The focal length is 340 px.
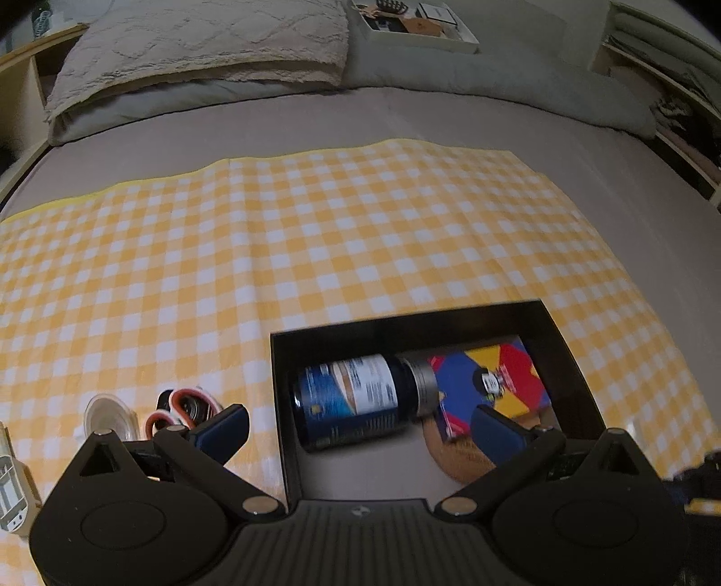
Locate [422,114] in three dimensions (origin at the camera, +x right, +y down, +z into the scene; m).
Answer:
(0.122, -0.409, 0.559)

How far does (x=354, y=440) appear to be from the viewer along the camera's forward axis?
19.6cm

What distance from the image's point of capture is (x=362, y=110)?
551mm

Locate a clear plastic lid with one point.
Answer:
(108, 414)

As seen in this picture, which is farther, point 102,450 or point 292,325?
point 292,325

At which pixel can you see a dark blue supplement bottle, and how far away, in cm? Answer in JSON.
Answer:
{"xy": [356, 401], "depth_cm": 18.6}

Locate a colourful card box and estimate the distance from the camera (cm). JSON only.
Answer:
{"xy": [490, 382], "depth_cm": 21.4}

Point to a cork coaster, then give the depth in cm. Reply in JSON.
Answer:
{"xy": [459, 455], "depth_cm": 20.4}

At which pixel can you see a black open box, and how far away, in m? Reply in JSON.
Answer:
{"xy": [554, 350], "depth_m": 0.202}

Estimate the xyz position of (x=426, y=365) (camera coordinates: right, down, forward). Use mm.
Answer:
(42, 26, 208)

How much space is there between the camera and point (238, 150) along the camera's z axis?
0.442 metres

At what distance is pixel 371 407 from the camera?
0.611ft

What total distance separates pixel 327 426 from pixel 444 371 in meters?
0.086

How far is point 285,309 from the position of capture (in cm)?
28.1

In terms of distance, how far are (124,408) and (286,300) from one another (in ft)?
0.535

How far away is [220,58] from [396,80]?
1.317 feet

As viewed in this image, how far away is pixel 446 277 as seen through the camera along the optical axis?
12.01 inches

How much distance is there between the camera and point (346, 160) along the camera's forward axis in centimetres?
42.1

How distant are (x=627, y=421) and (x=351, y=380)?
0.823 ft

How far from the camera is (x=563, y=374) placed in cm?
19.3

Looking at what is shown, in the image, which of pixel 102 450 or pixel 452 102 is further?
pixel 452 102
